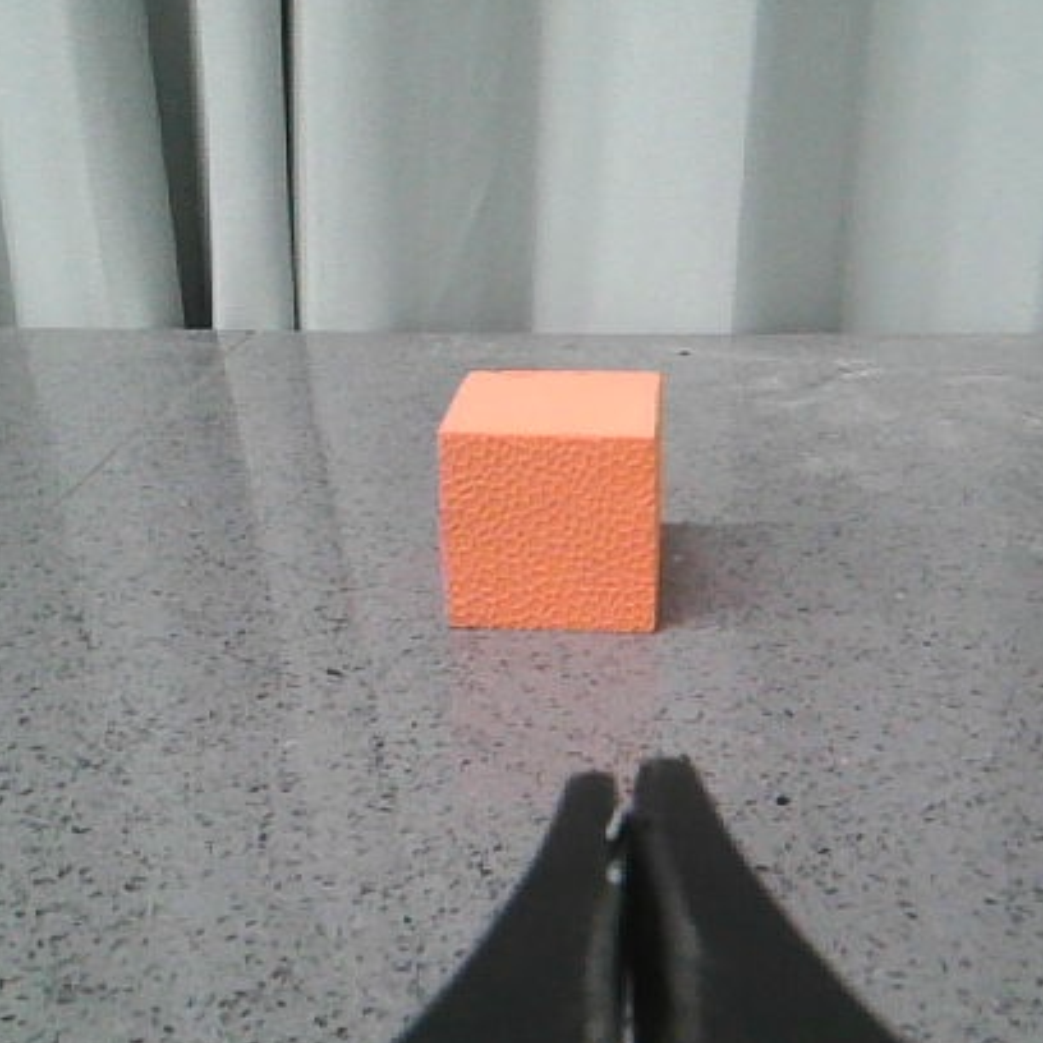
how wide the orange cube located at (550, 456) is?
~59 millimetres.
